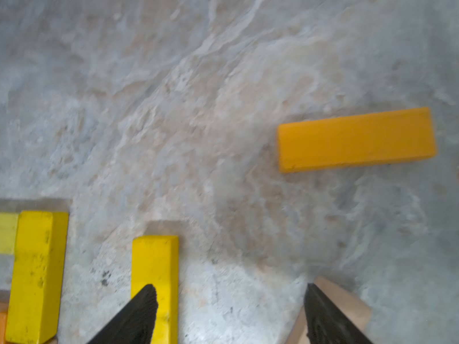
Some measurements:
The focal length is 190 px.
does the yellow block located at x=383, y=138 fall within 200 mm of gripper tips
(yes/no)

yes

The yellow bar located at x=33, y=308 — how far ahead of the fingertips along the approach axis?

About 26 mm.

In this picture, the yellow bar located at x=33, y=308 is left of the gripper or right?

Easy: left.

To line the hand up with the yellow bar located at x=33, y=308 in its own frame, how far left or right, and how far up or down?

It's 146 mm left and 56 mm down.

